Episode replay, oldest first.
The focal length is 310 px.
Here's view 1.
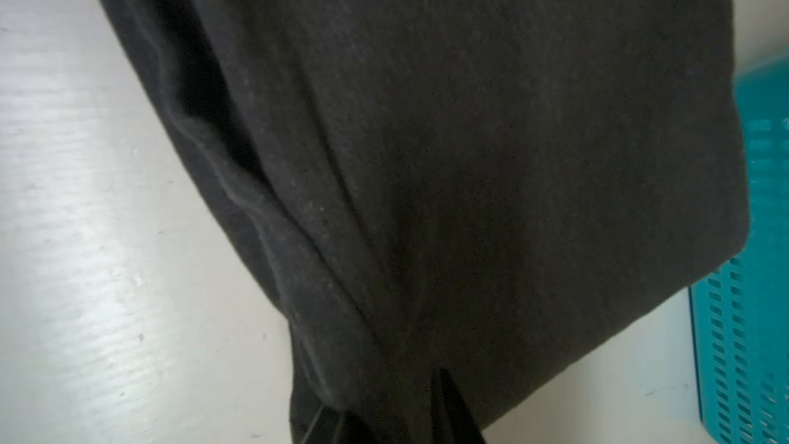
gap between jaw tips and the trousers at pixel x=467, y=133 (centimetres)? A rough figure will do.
9 cm
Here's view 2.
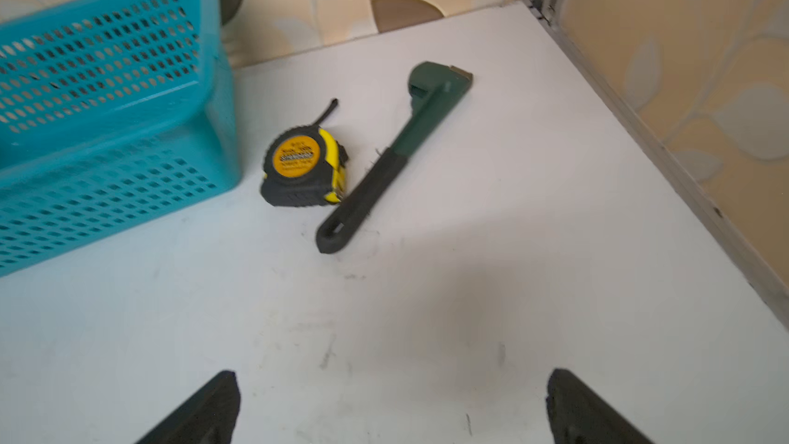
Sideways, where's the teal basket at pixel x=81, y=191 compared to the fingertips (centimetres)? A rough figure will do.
left by 23 cm
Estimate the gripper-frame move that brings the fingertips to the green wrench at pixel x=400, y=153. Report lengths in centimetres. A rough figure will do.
right by 1 cm / up by 0 cm / forward by 21 cm
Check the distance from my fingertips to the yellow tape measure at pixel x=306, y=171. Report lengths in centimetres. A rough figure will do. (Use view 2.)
20 cm
